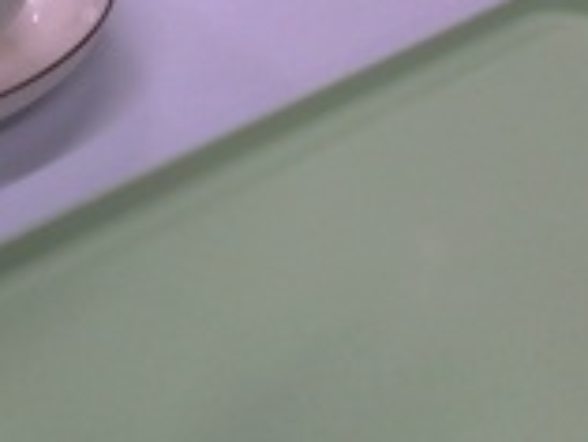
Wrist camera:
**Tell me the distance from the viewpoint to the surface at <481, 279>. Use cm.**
26.3cm.

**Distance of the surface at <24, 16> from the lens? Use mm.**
329mm.

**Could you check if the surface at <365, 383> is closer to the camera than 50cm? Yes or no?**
Yes.

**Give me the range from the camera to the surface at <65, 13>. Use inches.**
12.7in.

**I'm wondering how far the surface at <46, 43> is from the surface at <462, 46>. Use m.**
0.173m.

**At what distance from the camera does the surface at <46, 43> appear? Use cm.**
31.6cm.

